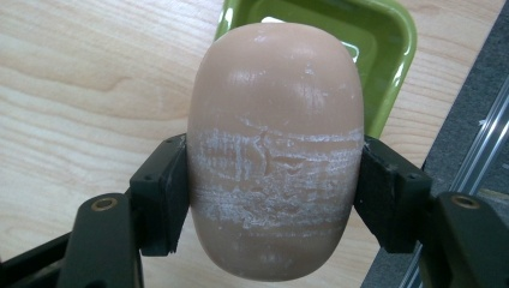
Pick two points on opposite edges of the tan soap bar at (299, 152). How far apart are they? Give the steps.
Actual span ≈ 5.5 cm
Edge pixels: (187, 152), (360, 152)
Span in the image = 360 − 187 = 173 px
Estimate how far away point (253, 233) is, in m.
0.08
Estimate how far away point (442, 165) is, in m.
0.92
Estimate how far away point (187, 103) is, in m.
0.16
